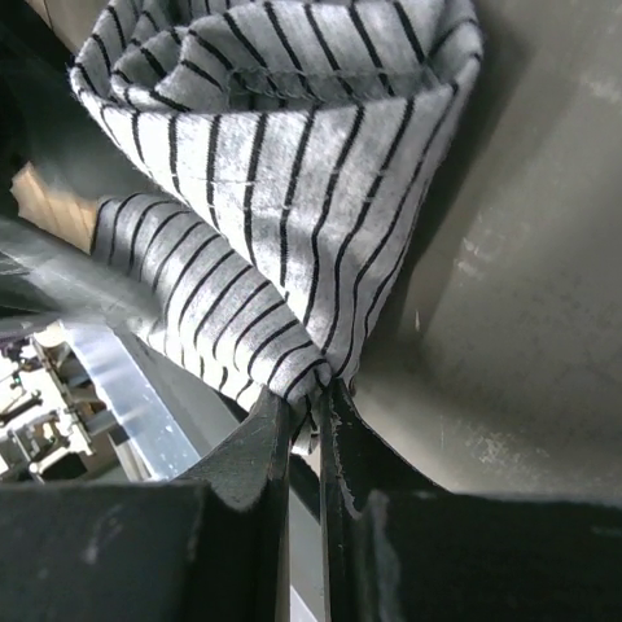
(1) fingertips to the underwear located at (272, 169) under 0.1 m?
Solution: yep
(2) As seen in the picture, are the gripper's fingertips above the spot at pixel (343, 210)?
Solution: nope
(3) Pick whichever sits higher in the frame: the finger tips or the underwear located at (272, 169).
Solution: the underwear located at (272, 169)
